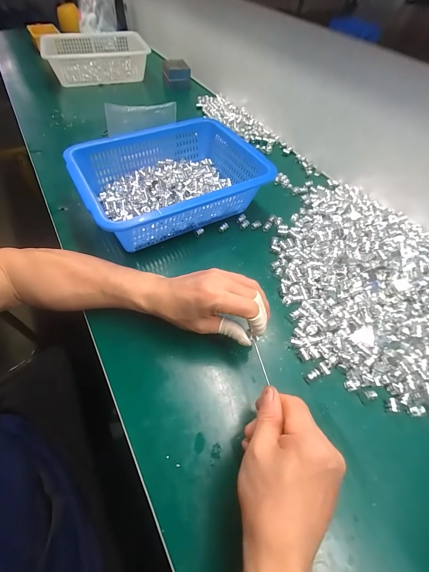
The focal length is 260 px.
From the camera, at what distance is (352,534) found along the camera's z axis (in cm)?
26.8

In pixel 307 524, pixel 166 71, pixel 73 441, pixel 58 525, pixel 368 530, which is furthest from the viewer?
pixel 166 71

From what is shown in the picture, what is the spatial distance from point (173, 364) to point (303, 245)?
11.55 inches

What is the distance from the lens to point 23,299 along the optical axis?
33.2 centimetres

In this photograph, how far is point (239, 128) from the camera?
0.684m

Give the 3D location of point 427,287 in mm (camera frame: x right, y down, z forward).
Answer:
(278, 0, 372)

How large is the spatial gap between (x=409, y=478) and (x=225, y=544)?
202 millimetres

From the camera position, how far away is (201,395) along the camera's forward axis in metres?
0.320

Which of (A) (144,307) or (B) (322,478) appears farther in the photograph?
(A) (144,307)

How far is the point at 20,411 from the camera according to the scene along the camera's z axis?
0.430 metres

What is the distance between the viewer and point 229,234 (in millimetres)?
473

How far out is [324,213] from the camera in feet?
1.666

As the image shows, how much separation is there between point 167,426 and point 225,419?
2.60 inches

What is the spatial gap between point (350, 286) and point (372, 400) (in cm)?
15.0

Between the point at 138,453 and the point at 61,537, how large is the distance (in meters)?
0.170

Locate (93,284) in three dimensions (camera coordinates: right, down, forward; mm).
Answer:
(-153, -3, 320)

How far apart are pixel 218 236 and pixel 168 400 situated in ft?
0.911

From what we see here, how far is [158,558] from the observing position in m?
0.386

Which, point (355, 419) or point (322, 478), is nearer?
point (322, 478)

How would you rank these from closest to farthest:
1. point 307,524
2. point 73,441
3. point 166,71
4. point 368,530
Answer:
point 307,524
point 368,530
point 73,441
point 166,71

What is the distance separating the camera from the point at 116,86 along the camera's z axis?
78.2cm

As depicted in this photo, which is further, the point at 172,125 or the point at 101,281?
the point at 172,125

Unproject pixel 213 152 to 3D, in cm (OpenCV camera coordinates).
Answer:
(-0.5, -28.1, 54.8)
